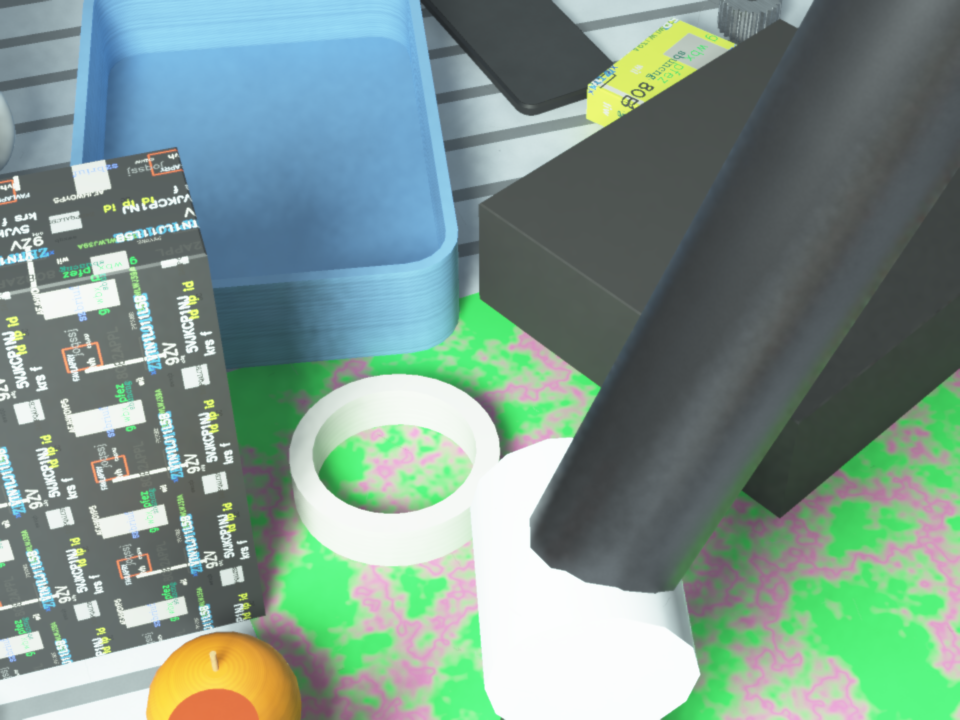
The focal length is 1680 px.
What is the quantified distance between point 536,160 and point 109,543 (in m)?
0.388

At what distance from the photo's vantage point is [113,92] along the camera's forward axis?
1004mm

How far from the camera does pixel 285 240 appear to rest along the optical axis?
910 mm

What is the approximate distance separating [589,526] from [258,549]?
309 millimetres

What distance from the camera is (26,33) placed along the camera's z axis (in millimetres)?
1053

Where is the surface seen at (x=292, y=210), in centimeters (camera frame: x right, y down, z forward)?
(-10.4, -8.3, 92.8)

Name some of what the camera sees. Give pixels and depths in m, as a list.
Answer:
- bin (289, 163): 0.956 m

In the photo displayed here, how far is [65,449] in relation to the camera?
0.633 m

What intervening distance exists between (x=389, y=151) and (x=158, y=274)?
39.2 centimetres

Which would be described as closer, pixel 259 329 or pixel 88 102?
pixel 259 329

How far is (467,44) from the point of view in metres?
1.030

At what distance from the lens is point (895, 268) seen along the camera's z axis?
2.621 ft

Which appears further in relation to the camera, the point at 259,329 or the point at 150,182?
the point at 259,329

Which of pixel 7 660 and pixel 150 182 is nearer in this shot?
pixel 150 182

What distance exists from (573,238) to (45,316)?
30.6 centimetres

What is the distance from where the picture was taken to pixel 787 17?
1.062m

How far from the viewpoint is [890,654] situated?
2.380 ft

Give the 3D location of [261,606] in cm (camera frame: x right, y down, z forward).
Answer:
(-9.6, 10.8, 73.5)
